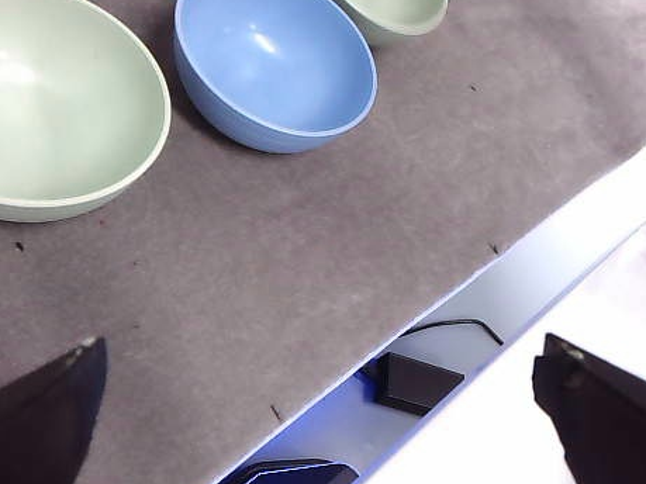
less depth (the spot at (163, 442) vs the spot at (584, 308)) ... The spot at (163, 442)
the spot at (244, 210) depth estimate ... 401 millimetres
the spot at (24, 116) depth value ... 358 millimetres
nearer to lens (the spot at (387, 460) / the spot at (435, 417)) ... The spot at (387, 460)
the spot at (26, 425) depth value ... 85 millimetres
